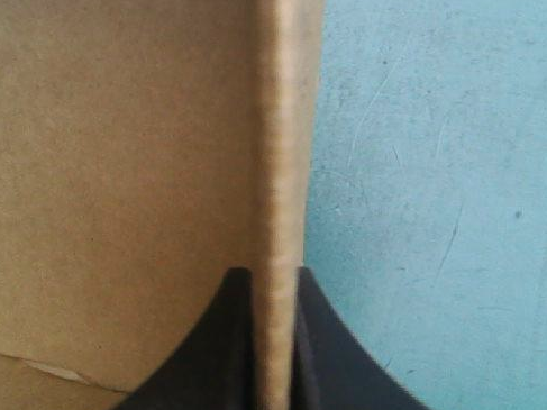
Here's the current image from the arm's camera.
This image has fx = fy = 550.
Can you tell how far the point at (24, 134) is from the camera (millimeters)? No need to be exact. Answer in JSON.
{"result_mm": 179}
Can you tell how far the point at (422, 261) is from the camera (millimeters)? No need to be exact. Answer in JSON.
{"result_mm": 325}
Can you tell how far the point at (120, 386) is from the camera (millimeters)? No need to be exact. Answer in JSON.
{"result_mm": 202}
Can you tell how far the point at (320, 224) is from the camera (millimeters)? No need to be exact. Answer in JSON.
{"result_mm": 325}
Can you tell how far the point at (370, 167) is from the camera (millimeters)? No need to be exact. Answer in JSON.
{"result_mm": 327}
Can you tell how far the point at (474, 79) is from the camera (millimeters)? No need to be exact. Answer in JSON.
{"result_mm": 329}
